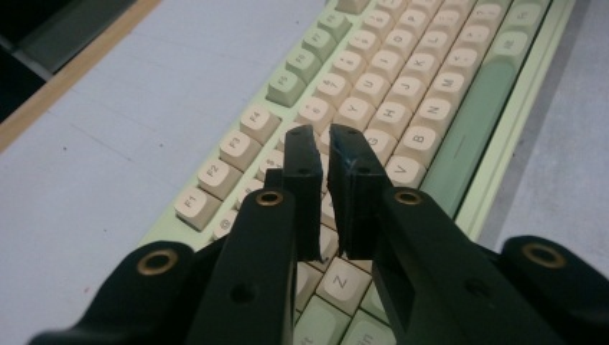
### what is distance of point (319, 109) to the camera
6.6 inches

### Give me the range from the camera to point (431, 168).
5.6 inches

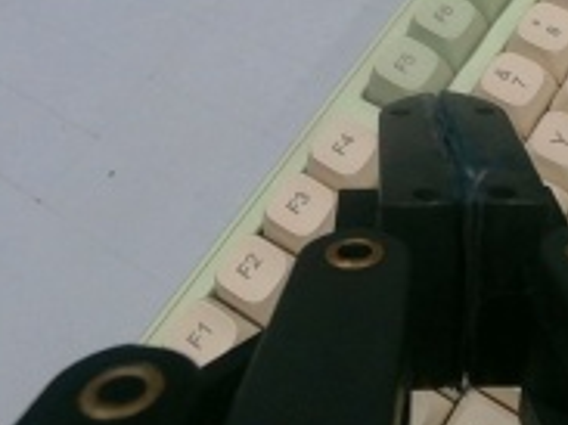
### what is distance of point (32, 240) to the camera
9.7 inches

### Give me the range from the camera to point (259, 246).
6.4 inches

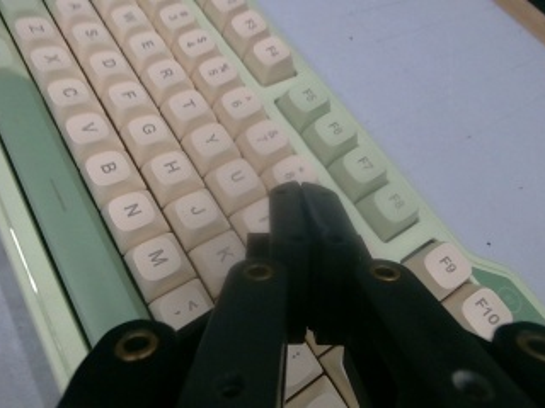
### what is distance of point (530, 34) to the camera
12.1 inches

### Give me the range from the camera to point (212, 31).
6.9 inches

